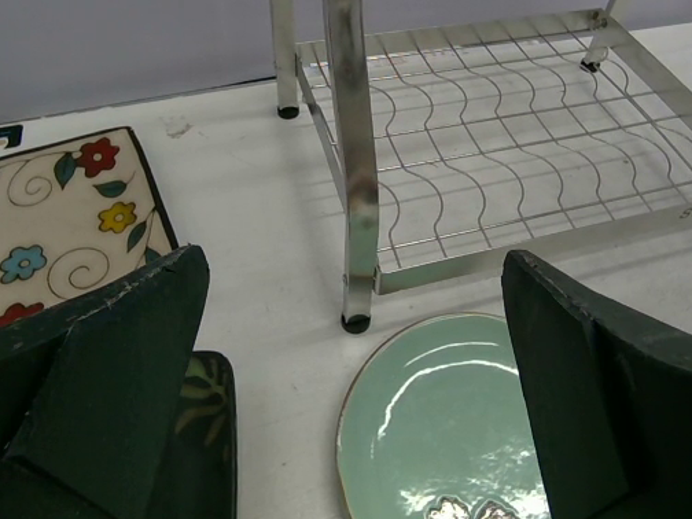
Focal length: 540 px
### Starting from the middle of the photo, should the arm slide left or right to avoid the cream floral plate at (47,223)?
A. right
B. left
A

### Panning which way, right or left, would bring the cream floral plate at (47,223) through the centre of the view before it exits?
A. right
B. left
B

